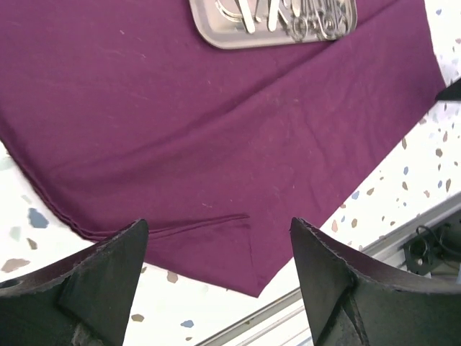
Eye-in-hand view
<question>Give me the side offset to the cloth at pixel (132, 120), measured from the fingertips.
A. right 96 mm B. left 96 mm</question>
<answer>B.</answer>
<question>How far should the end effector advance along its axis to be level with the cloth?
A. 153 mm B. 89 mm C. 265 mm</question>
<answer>A.</answer>
